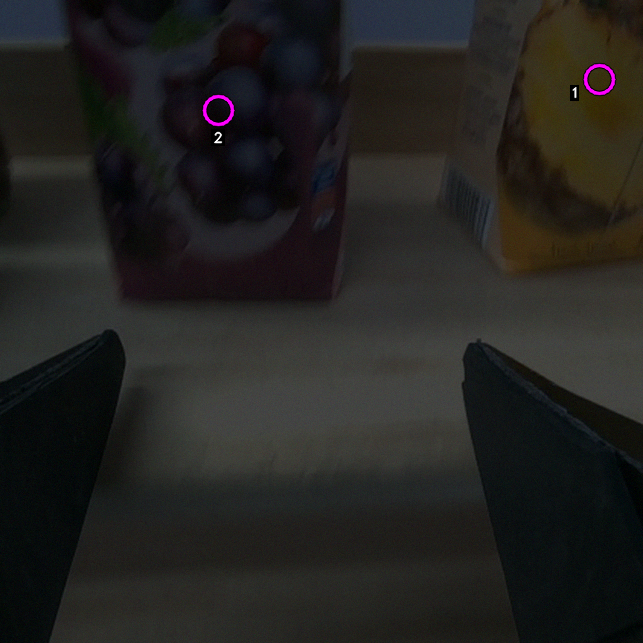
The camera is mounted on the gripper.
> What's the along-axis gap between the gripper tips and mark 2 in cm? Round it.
around 5 cm
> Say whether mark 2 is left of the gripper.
yes
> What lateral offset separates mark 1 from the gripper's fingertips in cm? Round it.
right 9 cm
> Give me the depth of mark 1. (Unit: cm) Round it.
around 18 cm
